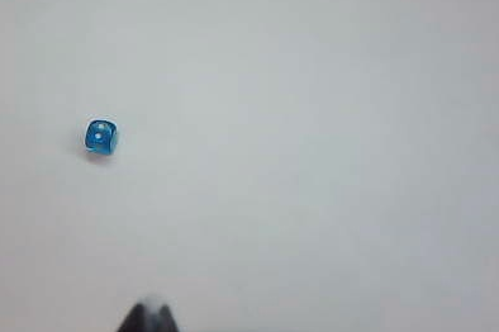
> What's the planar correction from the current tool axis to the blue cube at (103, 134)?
38 mm left, 69 mm down
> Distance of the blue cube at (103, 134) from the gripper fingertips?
160 mm
